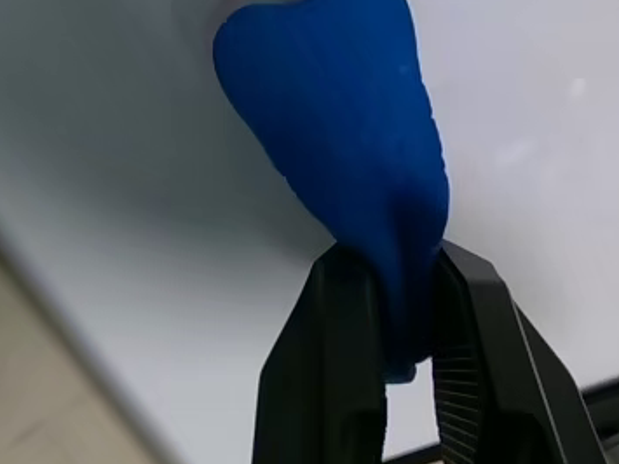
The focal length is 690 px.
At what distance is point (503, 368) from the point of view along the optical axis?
0.293ft

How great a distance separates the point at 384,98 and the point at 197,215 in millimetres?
53

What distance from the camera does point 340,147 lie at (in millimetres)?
121

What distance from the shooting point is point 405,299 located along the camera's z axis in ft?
0.398

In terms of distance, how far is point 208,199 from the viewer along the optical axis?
0.151 meters

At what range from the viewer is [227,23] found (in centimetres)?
12.4

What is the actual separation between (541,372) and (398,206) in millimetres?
42

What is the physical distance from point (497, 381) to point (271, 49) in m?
0.068

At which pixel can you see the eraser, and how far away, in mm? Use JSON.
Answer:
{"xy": [344, 114], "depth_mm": 121}

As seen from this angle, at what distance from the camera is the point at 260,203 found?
0.495ft

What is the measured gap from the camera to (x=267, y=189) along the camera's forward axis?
14.9 centimetres

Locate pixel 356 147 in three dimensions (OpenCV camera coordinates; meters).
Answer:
(0.008, -0.015, 0.121)

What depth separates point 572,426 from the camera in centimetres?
8.4

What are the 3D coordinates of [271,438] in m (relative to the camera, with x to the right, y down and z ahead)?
(-0.004, 0.025, 0.083)
